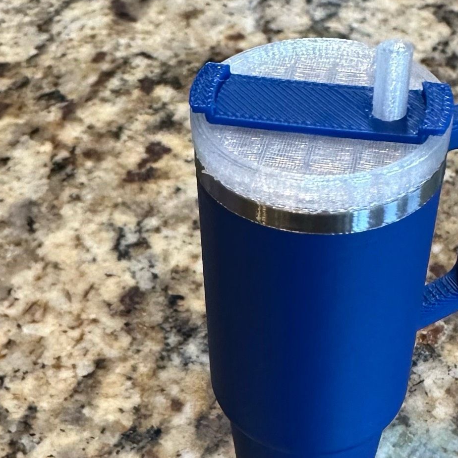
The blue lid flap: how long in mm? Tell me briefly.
Around 36 millimeters, longest side.
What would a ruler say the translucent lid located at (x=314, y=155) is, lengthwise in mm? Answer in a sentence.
It measures roughly 34 millimeters.
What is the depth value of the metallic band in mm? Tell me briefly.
178 millimeters, roughly.
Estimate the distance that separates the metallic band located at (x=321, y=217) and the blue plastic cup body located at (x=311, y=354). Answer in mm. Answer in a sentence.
That's roughly 26 millimeters.
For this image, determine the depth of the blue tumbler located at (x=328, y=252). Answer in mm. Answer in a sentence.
The camera is 183 millimeters from the blue tumbler located at (x=328, y=252).
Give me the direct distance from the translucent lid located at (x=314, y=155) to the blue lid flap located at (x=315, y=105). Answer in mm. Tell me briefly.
Looks like 9 millimeters.
